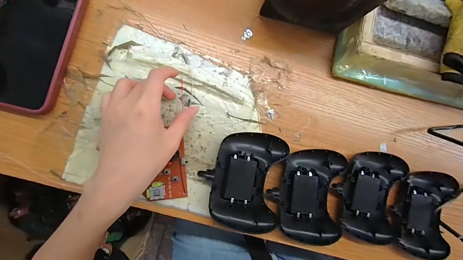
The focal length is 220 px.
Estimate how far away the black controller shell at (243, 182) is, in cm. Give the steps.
Edges: (244, 132), (244, 232)
True size ~ 13.0 cm
Size in the image = 232 - 132 = 100 px
Distance from the camera = focal length * true size / size in the image = 220 * 13.0 / 100 = 28.6 cm
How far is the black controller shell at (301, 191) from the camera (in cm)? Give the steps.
Edges: (312, 149), (312, 244)
True size ~ 13.0 cm
Size in the image = 244 - 149 = 95 px
Distance from the camera = focal length * true size / size in the image = 220 * 13.0 / 95 = 30.1 cm
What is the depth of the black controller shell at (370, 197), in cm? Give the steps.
Edges: (372, 151), (373, 243)
True size ~ 13.1 cm
Size in the image = sqrt((373 - 372)**2 + (243 - 151)**2) = 92 px
Distance from the camera = focal length * true size / size in the image = 220 * 13.1 / 92 = 31.3 cm
